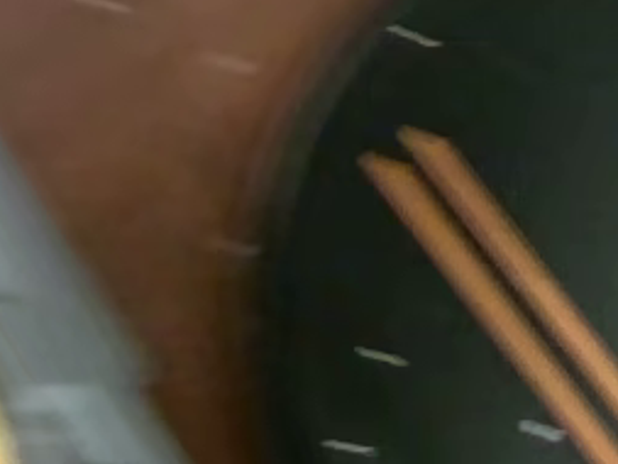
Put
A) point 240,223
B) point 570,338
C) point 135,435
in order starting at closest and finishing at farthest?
1. point 135,435
2. point 570,338
3. point 240,223

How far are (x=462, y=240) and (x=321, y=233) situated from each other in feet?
0.194

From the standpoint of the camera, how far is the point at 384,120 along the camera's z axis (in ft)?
1.113

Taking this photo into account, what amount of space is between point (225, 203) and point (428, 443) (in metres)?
0.131

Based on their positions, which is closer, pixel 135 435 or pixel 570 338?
pixel 135 435

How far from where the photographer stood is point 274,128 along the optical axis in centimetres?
35.0

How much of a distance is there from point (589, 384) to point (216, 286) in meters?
0.161

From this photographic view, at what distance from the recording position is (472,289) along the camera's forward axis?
325 millimetres

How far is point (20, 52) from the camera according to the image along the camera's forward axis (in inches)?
14.53

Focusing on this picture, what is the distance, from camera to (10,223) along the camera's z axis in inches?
13.01

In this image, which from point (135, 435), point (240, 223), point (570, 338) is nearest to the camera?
point (135, 435)

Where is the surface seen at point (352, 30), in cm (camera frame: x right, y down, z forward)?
(2.0, -8.6, 34.4)

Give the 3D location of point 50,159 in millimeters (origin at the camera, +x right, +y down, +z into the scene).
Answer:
(-107, -30, 361)

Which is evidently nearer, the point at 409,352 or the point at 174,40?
the point at 409,352

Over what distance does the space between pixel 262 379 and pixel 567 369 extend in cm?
12.5

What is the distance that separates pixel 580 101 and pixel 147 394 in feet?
0.716

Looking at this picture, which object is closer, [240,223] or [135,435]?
[135,435]

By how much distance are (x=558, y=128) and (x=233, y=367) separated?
0.557 feet

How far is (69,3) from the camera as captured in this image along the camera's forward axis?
37.0 centimetres

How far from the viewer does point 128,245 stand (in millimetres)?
351

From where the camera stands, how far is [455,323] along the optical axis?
0.324 meters

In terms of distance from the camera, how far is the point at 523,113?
331 mm

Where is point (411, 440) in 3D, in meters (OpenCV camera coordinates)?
(0.043, 0.085, 0.321)
